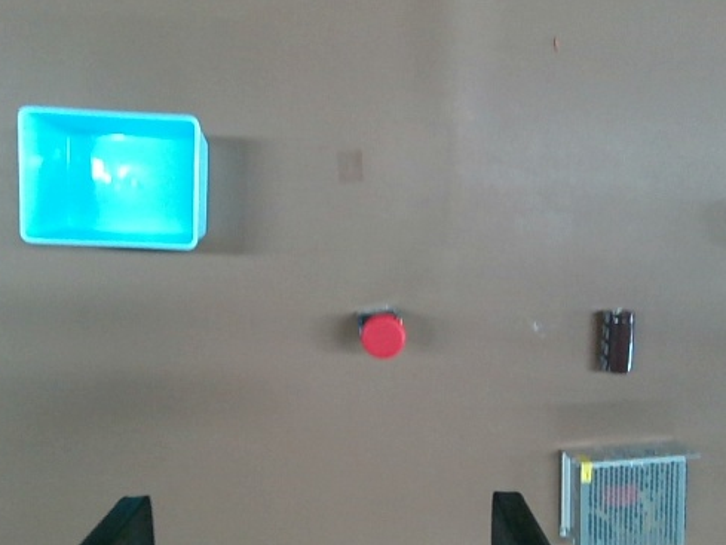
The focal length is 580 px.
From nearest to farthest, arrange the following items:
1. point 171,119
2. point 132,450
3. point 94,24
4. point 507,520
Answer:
1. point 507,520
2. point 171,119
3. point 94,24
4. point 132,450

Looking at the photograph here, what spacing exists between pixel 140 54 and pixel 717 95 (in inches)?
22.10

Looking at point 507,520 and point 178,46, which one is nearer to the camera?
point 507,520

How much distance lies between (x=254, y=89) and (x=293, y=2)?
88 mm

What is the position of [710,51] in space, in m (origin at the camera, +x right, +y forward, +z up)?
(0.343, 0.570, 0.218)

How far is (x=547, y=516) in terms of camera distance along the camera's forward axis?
1.968 feet

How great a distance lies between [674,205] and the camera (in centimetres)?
58.1

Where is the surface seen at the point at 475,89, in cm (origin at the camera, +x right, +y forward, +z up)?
(10.8, 55.7, 17.5)

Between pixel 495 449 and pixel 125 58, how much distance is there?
524mm

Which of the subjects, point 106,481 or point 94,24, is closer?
point 94,24

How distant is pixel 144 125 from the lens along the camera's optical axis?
49.9 centimetres

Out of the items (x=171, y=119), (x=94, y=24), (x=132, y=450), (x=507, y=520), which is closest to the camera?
(x=507, y=520)

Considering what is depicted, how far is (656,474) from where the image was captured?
57.0 cm

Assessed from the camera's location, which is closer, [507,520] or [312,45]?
[507,520]

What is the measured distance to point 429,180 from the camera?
0.562 meters

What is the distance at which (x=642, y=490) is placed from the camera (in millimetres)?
571

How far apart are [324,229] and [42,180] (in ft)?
0.821

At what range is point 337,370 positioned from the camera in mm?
571

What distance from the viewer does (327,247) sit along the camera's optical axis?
22.06 inches

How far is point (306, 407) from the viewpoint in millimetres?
572

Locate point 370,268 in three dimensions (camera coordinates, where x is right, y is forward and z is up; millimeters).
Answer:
(7, 565, 4)

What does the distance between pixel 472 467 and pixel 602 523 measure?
0.139 m

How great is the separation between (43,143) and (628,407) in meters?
0.616
